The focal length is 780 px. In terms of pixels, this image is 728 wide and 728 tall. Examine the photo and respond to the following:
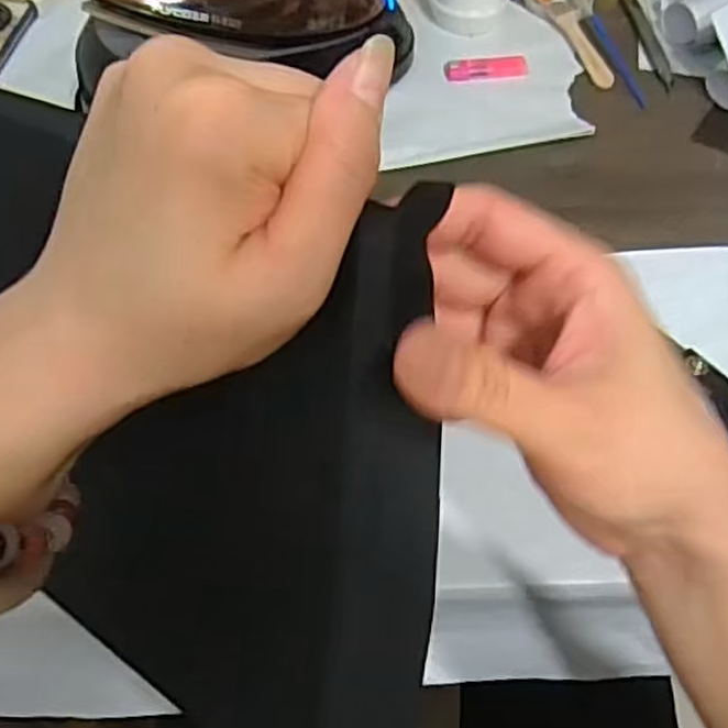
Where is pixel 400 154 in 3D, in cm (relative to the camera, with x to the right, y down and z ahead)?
(3.2, -17.9, 66.7)

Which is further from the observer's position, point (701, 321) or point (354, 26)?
point (354, 26)

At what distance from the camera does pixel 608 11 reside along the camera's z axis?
2.616ft

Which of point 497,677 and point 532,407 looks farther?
point 497,677

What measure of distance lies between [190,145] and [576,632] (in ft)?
1.43

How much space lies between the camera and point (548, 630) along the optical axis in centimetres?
50.7

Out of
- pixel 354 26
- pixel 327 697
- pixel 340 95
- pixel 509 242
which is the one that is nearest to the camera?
pixel 340 95

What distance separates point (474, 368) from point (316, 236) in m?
0.05

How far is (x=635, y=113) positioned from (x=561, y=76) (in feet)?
0.27

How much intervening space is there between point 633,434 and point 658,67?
0.64 metres

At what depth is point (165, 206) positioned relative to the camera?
18.1 cm

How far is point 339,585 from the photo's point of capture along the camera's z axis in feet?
0.81

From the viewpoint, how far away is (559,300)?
0.769ft

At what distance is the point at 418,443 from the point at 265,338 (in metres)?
0.06

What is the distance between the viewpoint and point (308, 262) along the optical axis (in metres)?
0.19

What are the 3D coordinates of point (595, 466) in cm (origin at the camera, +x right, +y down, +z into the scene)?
(6.4, 2.8, 21.3)

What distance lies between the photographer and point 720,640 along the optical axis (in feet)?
0.84

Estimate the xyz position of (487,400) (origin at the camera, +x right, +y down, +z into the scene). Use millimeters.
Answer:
(32, 9, 198)

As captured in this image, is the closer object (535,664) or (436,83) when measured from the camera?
(535,664)

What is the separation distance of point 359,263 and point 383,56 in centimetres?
5.2

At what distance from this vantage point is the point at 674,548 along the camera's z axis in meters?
0.24

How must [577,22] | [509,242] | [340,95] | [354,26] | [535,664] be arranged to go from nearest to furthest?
[340,95], [509,242], [535,664], [354,26], [577,22]

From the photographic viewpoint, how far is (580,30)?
2.485 ft
